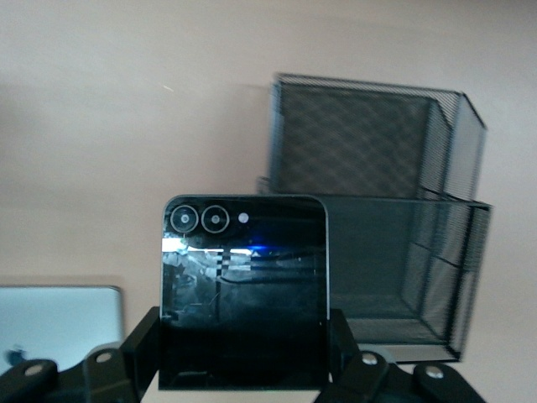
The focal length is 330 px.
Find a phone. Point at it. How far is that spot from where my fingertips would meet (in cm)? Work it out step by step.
Where the fingertips would meet: at (249, 321), depth ≈ 16.4 cm
Phone: at (245, 311), depth ≈ 14.4 cm
Ahead = object depth − fingertip depth = 14.4 − 16.4 = -2.0 cm
Right of the fingertips ≈ 0.0 cm
Down from the fingertips ≈ -1.2 cm
Total distance = √(ahead² + right² + down²) = √((-2.0)² + 0.0² + (-1.2)²) = 2.3 cm
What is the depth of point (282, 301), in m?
0.14
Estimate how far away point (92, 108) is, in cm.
44.0
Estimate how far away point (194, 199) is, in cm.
14.5
